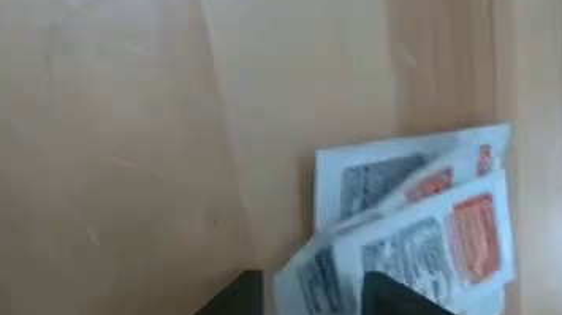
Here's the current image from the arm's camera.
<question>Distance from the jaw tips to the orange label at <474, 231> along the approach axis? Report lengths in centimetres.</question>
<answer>about 3.2 centimetres</answer>
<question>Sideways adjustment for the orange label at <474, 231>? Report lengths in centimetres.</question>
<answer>right: 4.6 centimetres</answer>
